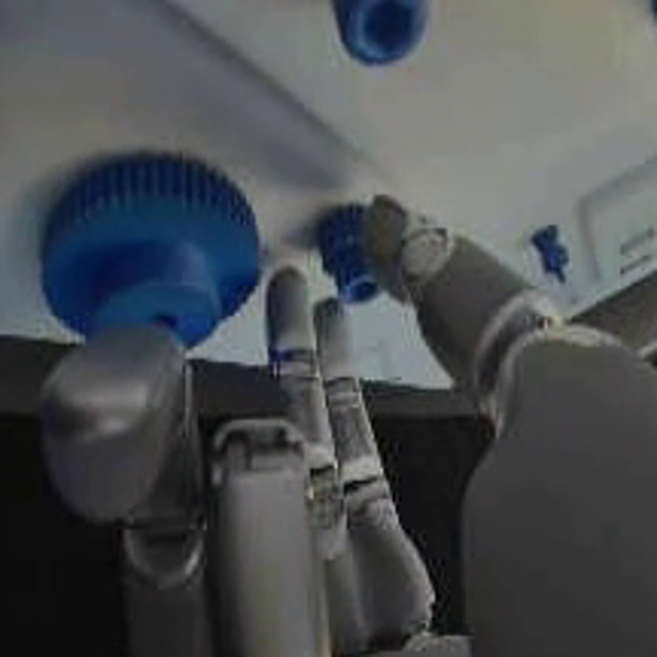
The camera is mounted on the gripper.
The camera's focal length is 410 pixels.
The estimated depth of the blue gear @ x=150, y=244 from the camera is 10 centimeters.
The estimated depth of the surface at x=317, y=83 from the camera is 8 centimeters.
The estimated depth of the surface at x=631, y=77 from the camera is 9 centimeters.
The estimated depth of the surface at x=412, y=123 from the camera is 10 centimeters.
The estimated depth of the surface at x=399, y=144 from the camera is 10 centimeters.
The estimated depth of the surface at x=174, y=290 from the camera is 10 centimeters.
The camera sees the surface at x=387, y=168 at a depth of 12 centimeters.
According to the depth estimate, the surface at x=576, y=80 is 9 centimeters from the camera.
